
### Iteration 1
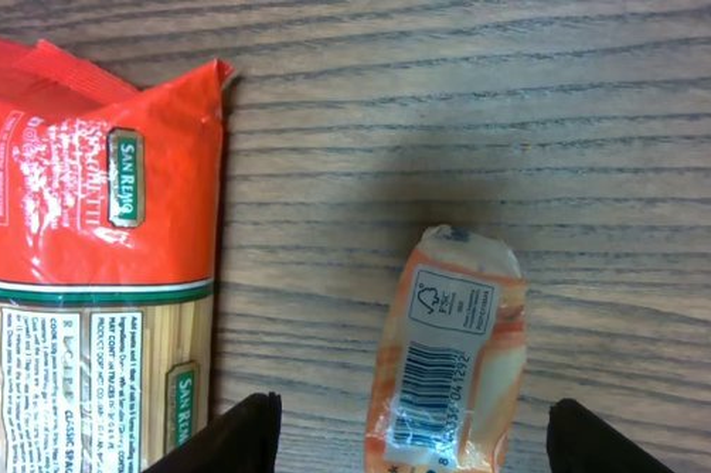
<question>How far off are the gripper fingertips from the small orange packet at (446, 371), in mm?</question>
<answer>I'd put it at 13 millimeters.</answer>

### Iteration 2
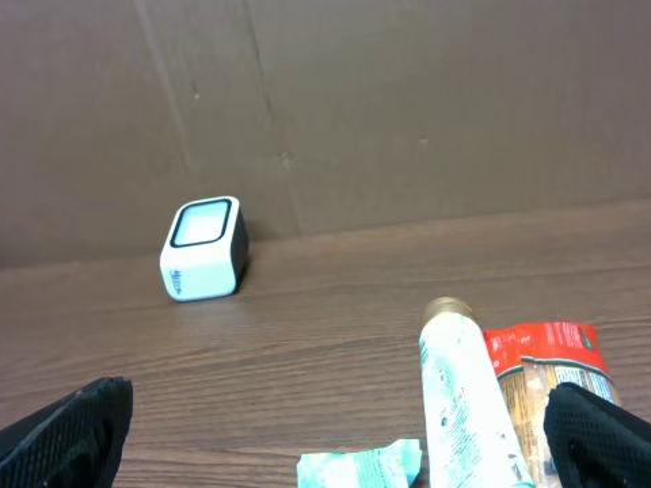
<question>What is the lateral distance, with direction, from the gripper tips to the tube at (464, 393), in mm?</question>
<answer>I'd say 78 millimeters right.</answer>
